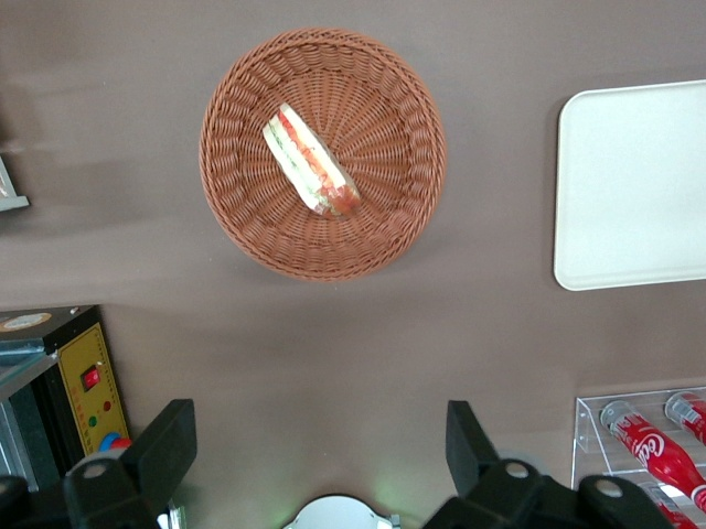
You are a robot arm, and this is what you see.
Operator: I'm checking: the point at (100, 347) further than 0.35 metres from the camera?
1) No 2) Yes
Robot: 2
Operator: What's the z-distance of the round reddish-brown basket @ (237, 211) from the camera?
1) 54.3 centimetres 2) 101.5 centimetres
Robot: 1
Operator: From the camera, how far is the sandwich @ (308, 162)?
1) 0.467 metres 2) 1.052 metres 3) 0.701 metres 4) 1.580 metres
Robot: 1
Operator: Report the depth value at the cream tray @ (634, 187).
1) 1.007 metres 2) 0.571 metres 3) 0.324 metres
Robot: 2
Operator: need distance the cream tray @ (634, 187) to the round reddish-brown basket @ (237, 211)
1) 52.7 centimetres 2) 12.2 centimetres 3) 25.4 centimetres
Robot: 1
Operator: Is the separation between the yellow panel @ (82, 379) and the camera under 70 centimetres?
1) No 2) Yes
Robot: 2
